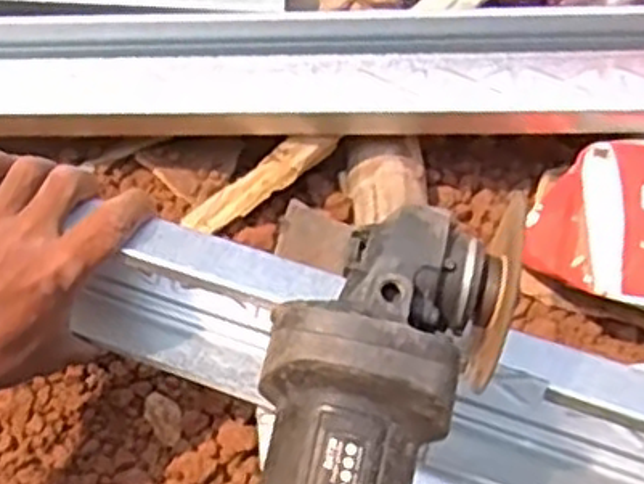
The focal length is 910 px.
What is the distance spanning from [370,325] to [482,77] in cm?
32.3

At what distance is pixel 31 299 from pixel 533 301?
1.163 feet

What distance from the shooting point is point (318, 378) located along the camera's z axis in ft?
1.160

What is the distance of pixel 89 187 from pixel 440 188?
11.42 inches

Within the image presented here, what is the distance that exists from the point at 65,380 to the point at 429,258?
285 mm

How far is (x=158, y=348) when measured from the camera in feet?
1.591

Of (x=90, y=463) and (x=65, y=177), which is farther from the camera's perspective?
(x=90, y=463)

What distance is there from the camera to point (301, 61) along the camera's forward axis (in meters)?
0.625

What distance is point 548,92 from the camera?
630mm

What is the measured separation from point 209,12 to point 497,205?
0.784 feet

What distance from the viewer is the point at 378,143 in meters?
0.636

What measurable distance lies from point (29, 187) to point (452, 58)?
1.066 feet

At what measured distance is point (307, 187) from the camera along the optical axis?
646mm

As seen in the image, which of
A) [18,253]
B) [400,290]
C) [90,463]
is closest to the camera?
[400,290]

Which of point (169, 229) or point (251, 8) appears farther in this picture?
point (251, 8)

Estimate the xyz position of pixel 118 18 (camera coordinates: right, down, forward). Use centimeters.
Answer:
(-14.1, -15.6, 61.5)

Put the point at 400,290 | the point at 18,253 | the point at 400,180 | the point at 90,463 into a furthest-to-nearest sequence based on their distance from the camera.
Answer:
the point at 400,180
the point at 90,463
the point at 18,253
the point at 400,290

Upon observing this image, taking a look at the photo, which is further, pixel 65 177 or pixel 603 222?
pixel 603 222

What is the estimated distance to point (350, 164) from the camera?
0.643 m

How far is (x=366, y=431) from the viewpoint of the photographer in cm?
35.1

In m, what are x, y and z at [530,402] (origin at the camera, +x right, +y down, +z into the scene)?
(0.100, 0.079, 0.477)

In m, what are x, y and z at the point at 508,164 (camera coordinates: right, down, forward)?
(0.127, -0.054, 0.669)

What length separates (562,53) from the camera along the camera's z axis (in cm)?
65.0
